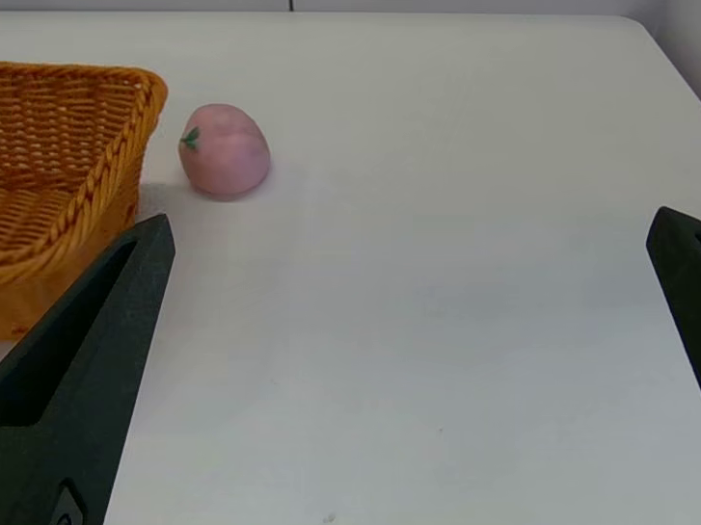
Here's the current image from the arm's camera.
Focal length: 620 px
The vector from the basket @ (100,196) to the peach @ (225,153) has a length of 10.4 cm.
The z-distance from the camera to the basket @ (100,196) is 31.5 cm.
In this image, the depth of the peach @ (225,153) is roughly 40.1 cm.
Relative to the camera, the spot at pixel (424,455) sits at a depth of 27.7 cm.
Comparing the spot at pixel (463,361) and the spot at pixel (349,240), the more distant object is the spot at pixel (349,240).
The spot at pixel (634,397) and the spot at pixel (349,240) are 18.1 cm apart.
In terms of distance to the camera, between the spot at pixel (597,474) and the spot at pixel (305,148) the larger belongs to the spot at pixel (305,148).
